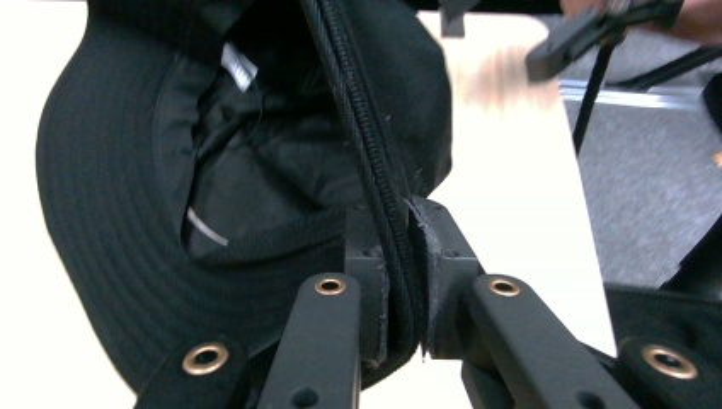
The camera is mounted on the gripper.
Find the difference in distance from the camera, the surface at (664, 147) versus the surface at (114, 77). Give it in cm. Roughly 84.5 cm farther from the camera.
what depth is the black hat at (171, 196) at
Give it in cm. The depth is 22.9 cm.
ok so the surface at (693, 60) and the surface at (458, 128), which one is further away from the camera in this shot That would be the surface at (693, 60).
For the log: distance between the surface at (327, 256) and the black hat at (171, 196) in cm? About 10.7 cm.
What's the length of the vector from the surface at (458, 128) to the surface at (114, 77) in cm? About 24.8 cm apart.
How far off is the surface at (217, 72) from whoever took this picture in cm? It's roughly 27.0 cm from the lens.
